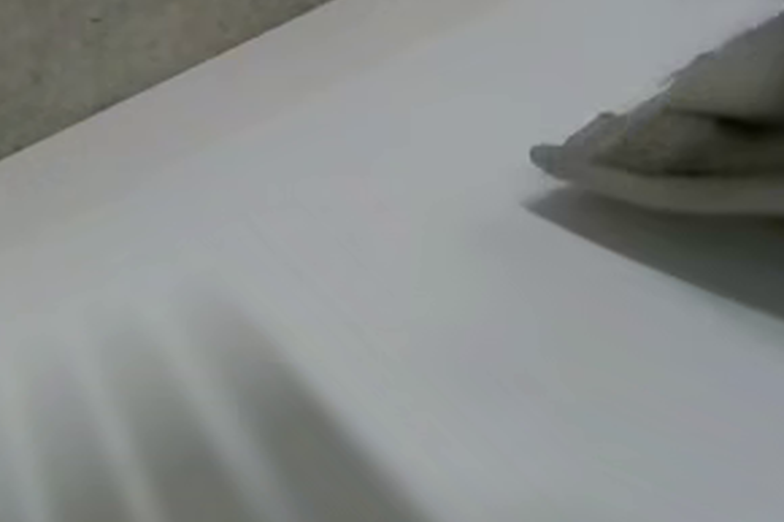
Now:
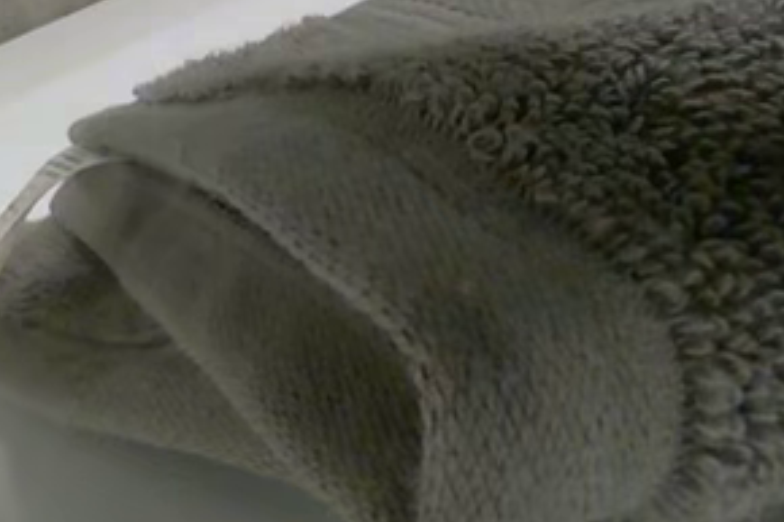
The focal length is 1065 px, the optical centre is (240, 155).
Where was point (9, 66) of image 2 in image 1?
out of view
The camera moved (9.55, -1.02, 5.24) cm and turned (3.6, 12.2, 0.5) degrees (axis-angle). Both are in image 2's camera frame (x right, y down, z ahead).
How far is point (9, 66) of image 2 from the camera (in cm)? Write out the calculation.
Match in image 1: out of view, so can't triangulate
Depth ≈ 57.4 cm
